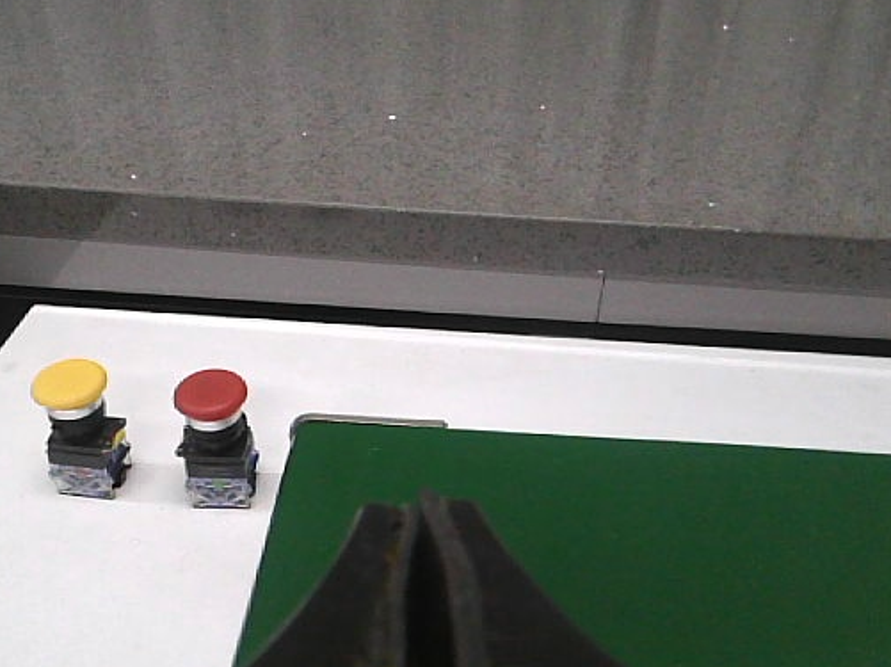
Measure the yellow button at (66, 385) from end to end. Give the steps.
True size ≈ 3.7 cm
Endpoints: (32, 385), (105, 385)
Size in pixels = 105 - 32 = 73 px
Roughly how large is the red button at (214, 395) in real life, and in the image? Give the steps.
True size ≈ 3.7 cm
Endpoints: (175, 395), (246, 395)
Size in pixels = 246 - 175 = 71 px
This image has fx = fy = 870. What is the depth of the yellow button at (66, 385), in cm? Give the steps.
Depth = focal length * true size / size in pixels = 870 * 3.7 / 73 = 44.1 cm
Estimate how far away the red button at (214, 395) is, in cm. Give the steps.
Depth = focal length * true size / size in pixels = 870 * 3.7 / 71 = 45.3 cm
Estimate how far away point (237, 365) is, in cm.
60.2
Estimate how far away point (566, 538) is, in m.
0.393
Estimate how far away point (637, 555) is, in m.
0.386
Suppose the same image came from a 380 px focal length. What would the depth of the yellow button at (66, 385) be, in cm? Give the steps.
Depth = focal length * true size / size in pixels = 380 * 3.7 / 73 = 19.3 cm
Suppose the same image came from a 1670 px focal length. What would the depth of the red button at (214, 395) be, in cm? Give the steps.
Depth = focal length * true size / size in pixels = 1670 * 3.7 / 71 = 87.0 cm
